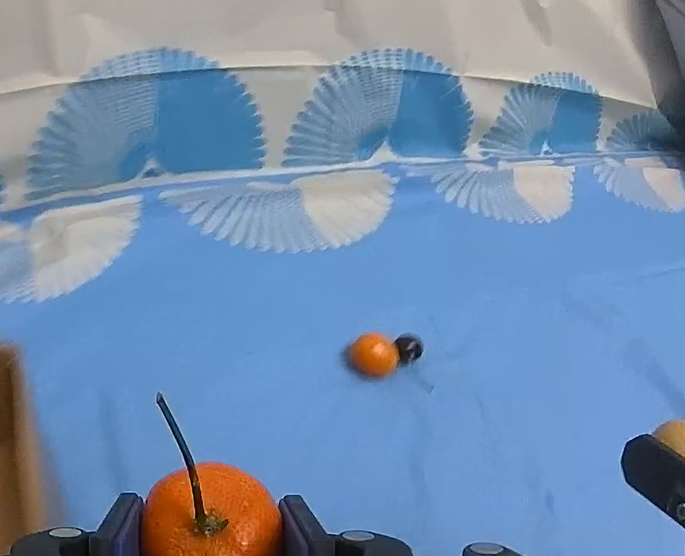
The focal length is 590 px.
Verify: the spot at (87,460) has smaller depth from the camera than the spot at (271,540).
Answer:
no
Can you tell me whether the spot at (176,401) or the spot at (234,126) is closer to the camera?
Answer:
the spot at (176,401)
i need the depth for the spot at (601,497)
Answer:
about 44.2 cm
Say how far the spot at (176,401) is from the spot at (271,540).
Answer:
about 34.9 cm
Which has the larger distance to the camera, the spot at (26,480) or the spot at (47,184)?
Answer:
the spot at (47,184)
